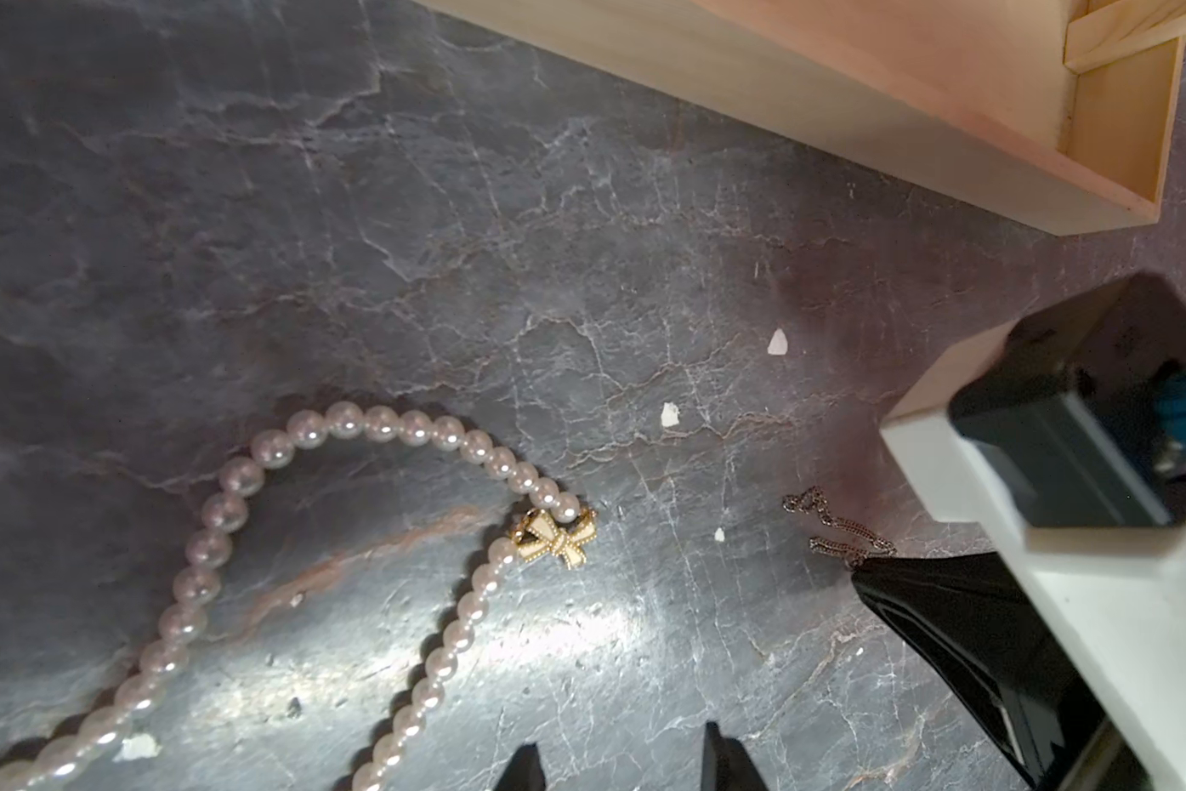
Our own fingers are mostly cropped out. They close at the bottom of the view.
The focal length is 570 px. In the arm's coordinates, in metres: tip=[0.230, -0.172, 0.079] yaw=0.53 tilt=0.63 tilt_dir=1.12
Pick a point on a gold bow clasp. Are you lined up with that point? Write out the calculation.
Gold bow clasp: pixel (555, 541)
Spot straight below the gripper: (495, 616)
Gap right in the picture ≈ 0.015 m
Gap up in the picture ≈ 0.019 m
Picture right, in the arm's axes = (cos(yaw), sin(yaw)) = (cos(0.53), sin(0.53)) = (0.863, 0.506)
Picture up, in the arm's axes = (-sin(yaw), cos(yaw)) = (-0.506, 0.863)
Move = gap right * picture right + gap up * picture up = 0.015 * (0.863, 0.506) + 0.019 * (-0.506, 0.863) = (0.003, 0.024) m
Goal = tip + move = (0.230, -0.172) + (0.003, 0.024) = (0.233, -0.148) m
Distance to move = sqrt(0.003^2 + 0.024^2) = 0.024 m
Lined up (within 0.02 m)? 0.024 >= 0.02, so no
